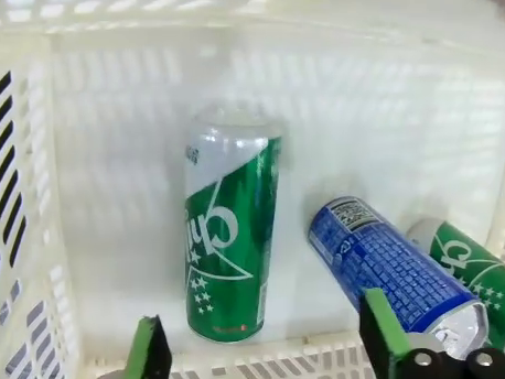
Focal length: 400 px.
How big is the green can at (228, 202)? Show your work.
Real size: about 14.7 cm
Endpoints: (220, 342), (235, 107)
Size in pixels = sqrt((235 - 220)^2 + (342 - 107)^2) = 235 px
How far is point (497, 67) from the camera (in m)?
0.26
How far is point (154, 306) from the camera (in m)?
0.28
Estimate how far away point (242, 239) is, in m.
0.22
